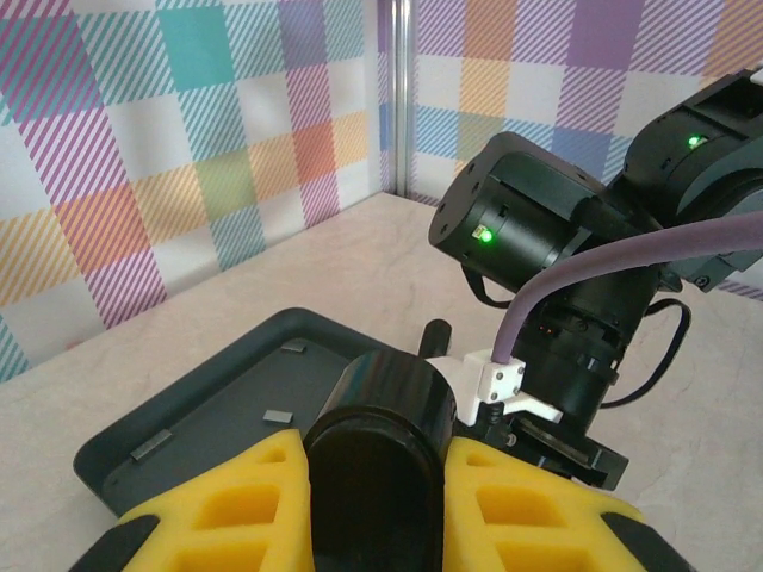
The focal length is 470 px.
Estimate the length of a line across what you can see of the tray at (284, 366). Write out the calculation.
Physical size: about 27.2 cm
Opposite edges: (103, 500), (353, 330)
Size in pixels = sqrt((353 - 103)^2 + (500 - 330)^2) = 302 px
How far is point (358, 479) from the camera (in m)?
0.081
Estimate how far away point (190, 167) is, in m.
0.616
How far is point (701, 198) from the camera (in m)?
0.205
